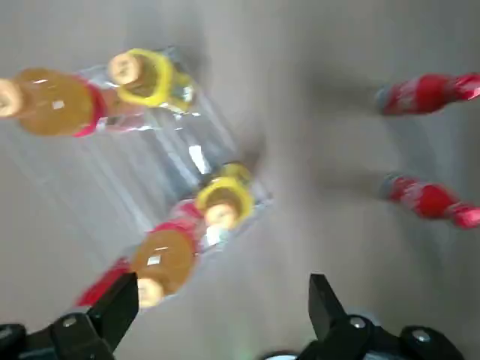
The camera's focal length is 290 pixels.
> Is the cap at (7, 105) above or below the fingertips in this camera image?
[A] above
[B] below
[A] above
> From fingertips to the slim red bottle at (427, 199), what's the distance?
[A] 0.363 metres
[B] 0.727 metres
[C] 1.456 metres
[A] 0.363 metres
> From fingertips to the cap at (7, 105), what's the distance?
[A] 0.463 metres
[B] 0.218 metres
[B] 0.218 metres
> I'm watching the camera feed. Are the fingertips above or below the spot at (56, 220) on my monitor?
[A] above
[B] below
[B] below
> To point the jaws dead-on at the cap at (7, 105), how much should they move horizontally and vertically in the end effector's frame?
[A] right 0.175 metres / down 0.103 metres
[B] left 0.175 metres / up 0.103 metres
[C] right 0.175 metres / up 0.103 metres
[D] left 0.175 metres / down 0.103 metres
[B] left 0.175 metres / up 0.103 metres
